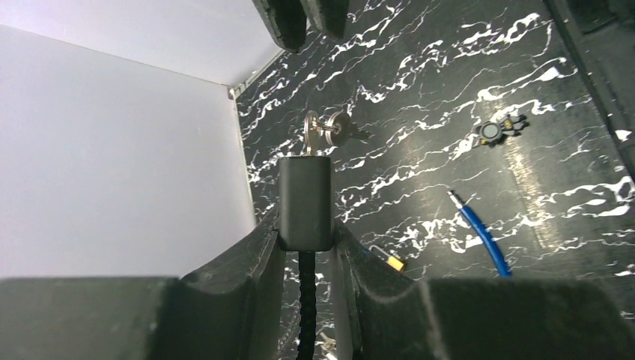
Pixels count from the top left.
gripper opening for the black lock	1.8 cm.
the black lock overall length	3.0 cm.
